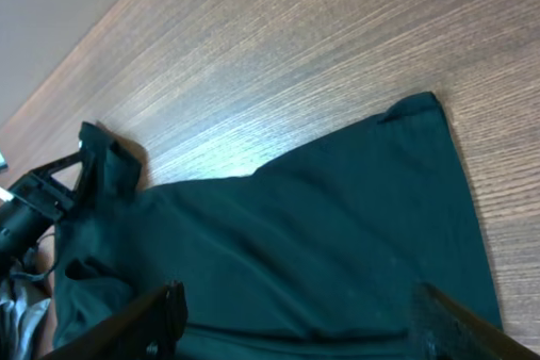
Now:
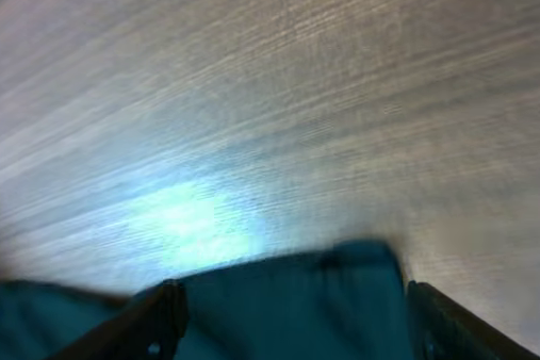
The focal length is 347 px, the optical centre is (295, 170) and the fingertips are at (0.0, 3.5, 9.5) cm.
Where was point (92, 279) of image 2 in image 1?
[221, 171]
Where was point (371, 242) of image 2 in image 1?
[423, 95]
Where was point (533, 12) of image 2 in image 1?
out of view
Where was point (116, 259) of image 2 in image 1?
[238, 152]
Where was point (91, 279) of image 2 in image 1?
[220, 171]
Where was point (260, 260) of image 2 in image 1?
[344, 127]
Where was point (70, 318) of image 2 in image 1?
[211, 192]
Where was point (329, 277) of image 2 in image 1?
[395, 124]
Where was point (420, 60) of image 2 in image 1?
out of view
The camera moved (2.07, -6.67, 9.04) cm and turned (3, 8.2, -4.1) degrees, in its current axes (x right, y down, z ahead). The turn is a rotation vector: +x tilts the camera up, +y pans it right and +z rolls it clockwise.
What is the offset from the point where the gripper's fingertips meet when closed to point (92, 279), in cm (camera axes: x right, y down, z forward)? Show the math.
Same point in image 1: (221, 171)
Lens distortion: small
Without the rotation = (221, 171) rotated by (-3, -8.2, 4.1) degrees = (166, 182)
Parallax in y = 182 - 279 = -97 px
Pixels from centre = 182 - 170 = 12 px
Depth = (focal length * move down - pixels from centre * move ahead) / parallax = (347 * (-6.67) - 12 * 9.04) / (-97) = (-2314.49 - 108.48) / (-97) = -2422.97 / (-97) = 25.0 cm
Right of the camera ~ -14.9 cm
Down from the camera ~ 7.9 cm
From the fingertips = (right, down, depth) - fingertips = (-14.9, 7.9, 25.0) - (0.0, 3.5, 9.5) = (-14.9, 4.4, 15.5) cm
Between the fingers? no
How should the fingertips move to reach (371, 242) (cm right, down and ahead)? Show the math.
Same point in image 1: (423, 95)
Lens distortion: small
Without the rotation = (423, 95) rotated by (-3, -8.2, 4.1) degrees = (372, 124)
Parallax in y = 124 - 242 = -118 px
Pixels from centre = 124 - 170 = -46 px
Depth = (focal length * move down - pixels from centre * move ahead) / parallax = (347 * (-6.67) - (-46) * 9.04) / (-118) = (-2314.49 - (-415.84)) / (-118) = -1898.65 / (-118) = 16.1 cm
Right of the camera = (x - centre x) * depth / focal length = (371 - 295) * 16.1 / 347 = 3.5 cm
Down from the camera = (y - centre y) * depth / focal length = (242 - 170) * 16.1 / 347 = 3.3 cm
From the fingertips = (right, down, depth) - fingertips = (3.5, 3.3, 16.1) - (0.0, 3.5, 9.5) = (3.5, -0.2, 6.6) cm
Between the fingers? no
